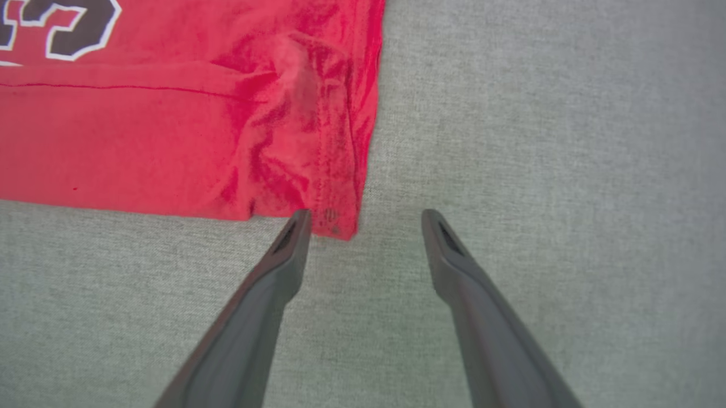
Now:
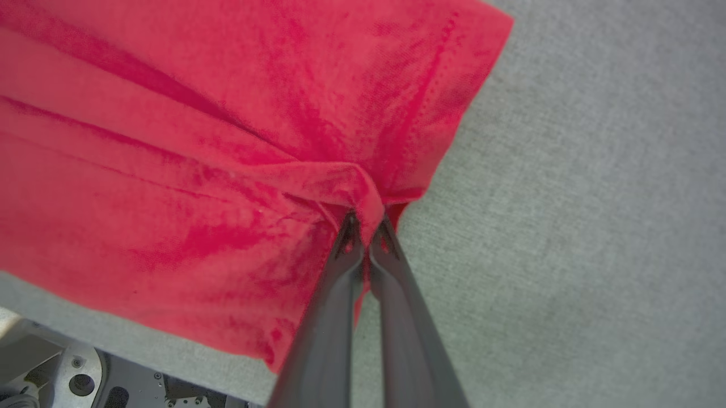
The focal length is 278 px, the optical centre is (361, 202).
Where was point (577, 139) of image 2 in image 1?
[533, 223]
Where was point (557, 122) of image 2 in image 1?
[512, 216]
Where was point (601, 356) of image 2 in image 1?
[626, 383]
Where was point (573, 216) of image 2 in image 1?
[553, 281]
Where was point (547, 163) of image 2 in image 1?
[516, 249]
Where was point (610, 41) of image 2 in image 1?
[532, 141]
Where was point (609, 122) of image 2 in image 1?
[554, 200]
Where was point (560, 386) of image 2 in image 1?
out of view
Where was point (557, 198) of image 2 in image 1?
[535, 272]
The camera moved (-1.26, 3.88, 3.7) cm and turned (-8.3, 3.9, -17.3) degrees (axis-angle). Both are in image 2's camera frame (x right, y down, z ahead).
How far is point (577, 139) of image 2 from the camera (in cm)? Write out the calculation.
Same point in image 1: (533, 223)
Lens distortion: small
Corrected for the turn = (533, 223) rotated by (8.3, -3.9, 17.3) degrees = (499, 228)
Parallax in y = 228 - 139 = 89 px
Pixels from centre = 228 - 202 = 26 px
Depth = (focal length × move down - pixels from centre × move ahead) / parallax = (278 × 3.88 - 26 × 3.7) / 89 = (1078.64 - 96.2) / 89 = 982.44 / 89 = 11.0 cm
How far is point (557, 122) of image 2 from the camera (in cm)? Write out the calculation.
Same point in image 1: (512, 216)
Lens distortion: small
Corrected for the turn = (512, 216) rotated by (8.3, -3.9, 17.3) degrees = (483, 216)
Parallax in y = 216 - 122 = 94 px
Pixels from centre = 216 - 202 = 14 px
Depth = (focal length × move down - pixels from centre × move ahead) / parallax = (278 × 3.88 - 14 × 3.7) / 94 = (1078.64 - 51.8) / 94 = 1026.84 / 94 = 10.9 cm
